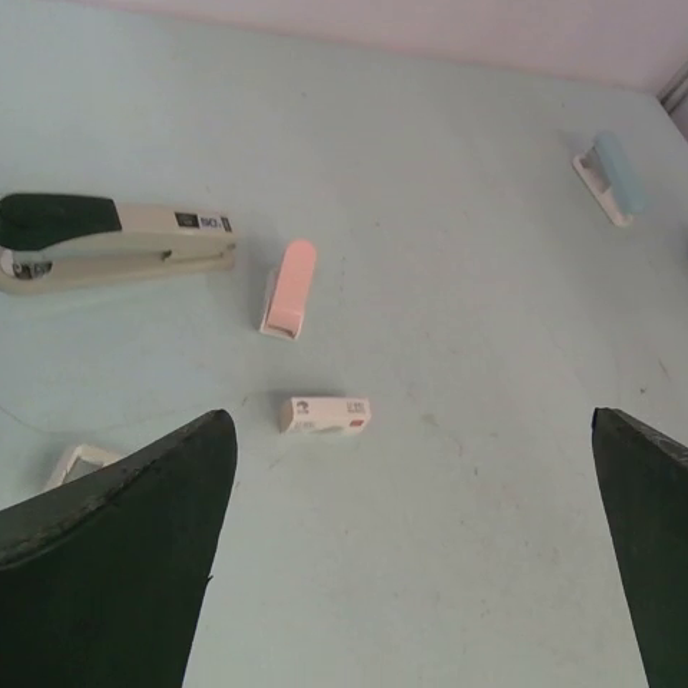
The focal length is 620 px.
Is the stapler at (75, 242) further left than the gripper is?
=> yes
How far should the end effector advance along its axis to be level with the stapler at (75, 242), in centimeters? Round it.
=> around 20cm
